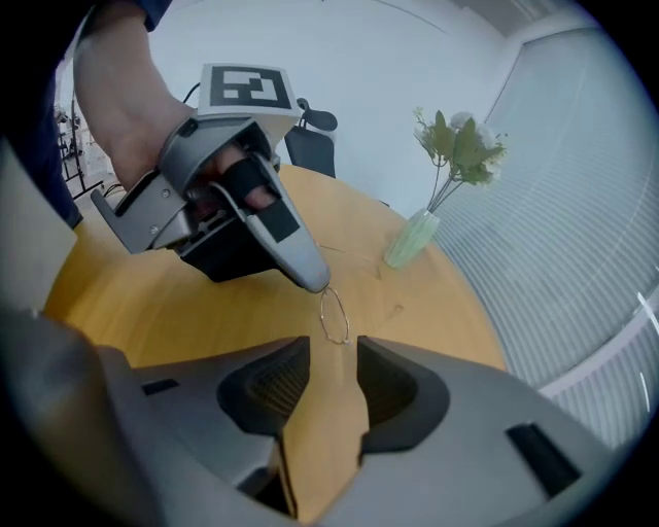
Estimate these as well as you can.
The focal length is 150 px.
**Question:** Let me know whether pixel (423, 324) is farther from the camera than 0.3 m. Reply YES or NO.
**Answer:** NO.

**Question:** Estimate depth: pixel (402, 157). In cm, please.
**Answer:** Roughly 94.5 cm.

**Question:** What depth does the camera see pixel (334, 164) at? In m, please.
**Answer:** Roughly 1.076 m.

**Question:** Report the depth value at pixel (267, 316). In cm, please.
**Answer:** Roughly 14.4 cm.

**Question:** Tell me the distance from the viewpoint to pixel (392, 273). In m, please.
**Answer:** Roughly 0.285 m.

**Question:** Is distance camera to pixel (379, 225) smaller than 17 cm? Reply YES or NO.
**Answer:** NO.

